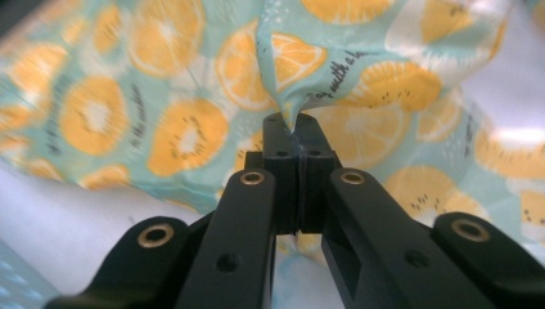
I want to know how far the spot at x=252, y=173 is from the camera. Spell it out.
Three inches
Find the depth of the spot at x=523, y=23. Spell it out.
Six inches
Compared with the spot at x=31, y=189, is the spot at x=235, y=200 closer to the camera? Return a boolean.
True
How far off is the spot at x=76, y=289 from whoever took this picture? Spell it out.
Six inches
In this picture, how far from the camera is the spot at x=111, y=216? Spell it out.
Six inches
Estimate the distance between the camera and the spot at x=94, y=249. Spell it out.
Six inches
